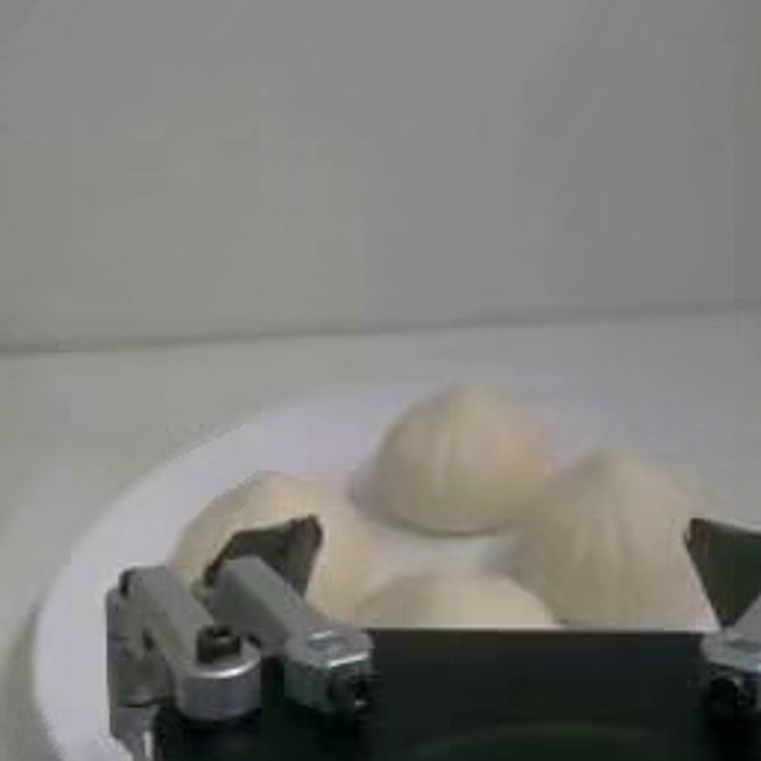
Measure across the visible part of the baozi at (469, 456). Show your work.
Actual span ≈ 6.9 cm
Endpoints: (417, 532), (506, 403)
Apparent span = √((506 - 417)² + (532 - 403)²) = 157 px
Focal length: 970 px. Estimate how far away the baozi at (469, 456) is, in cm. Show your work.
Depth = focal length · actual span / apparent span = 970 · 6.9 / 157 = 42.6 cm
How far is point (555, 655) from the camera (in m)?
0.160
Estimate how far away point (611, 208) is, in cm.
58.3
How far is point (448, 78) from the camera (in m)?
0.560
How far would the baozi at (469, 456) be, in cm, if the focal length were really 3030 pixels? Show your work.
Depth = focal length · actual span / apparent span = 3030 · 6.9 / 157 = 133.2 cm
